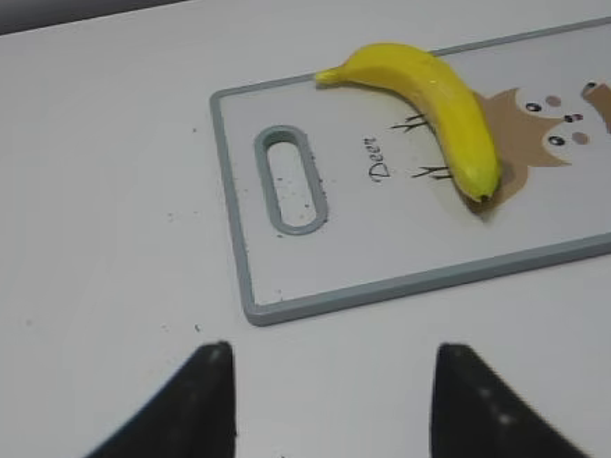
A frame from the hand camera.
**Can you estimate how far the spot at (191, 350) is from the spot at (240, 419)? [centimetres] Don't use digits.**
five centimetres

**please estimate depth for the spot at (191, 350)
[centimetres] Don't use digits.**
forty centimetres

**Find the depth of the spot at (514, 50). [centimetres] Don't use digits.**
fifty-five centimetres

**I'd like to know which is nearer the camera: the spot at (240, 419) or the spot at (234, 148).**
the spot at (240, 419)

